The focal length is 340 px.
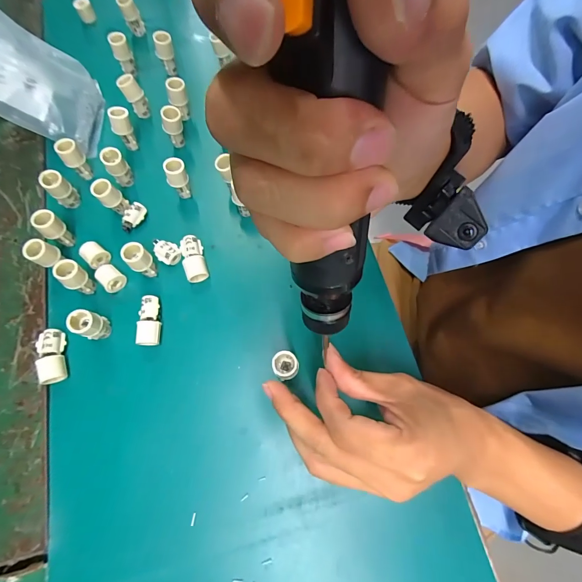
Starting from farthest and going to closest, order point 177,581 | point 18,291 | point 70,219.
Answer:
point 70,219, point 18,291, point 177,581

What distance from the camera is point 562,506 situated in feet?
0.68

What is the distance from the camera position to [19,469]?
261 millimetres

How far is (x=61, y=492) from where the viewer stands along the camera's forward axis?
0.26 m

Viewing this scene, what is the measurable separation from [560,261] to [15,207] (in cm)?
48.8

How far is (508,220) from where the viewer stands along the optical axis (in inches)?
10.83

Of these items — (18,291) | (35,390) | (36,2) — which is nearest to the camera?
(35,390)

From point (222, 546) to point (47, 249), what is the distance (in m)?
0.28

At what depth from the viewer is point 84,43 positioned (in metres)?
0.44

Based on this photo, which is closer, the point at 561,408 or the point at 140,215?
the point at 561,408

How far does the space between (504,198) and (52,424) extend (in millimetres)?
411

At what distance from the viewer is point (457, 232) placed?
0.20 m

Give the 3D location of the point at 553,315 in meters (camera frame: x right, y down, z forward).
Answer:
(0.194, 0.018, 0.248)

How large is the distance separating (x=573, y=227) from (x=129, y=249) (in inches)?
13.29

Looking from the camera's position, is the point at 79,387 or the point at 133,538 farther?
the point at 79,387

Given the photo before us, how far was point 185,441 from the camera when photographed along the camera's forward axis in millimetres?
276

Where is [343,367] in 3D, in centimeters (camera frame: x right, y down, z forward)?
(3.3, 4.9, 21.4)

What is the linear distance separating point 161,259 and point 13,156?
220mm

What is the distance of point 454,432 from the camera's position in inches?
7.54

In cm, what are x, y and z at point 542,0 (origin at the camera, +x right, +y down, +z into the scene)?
(16.9, -19.6, 22.6)

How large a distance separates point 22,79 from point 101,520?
40.2 cm

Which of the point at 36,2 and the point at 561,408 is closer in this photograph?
the point at 561,408

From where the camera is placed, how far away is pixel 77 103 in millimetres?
358
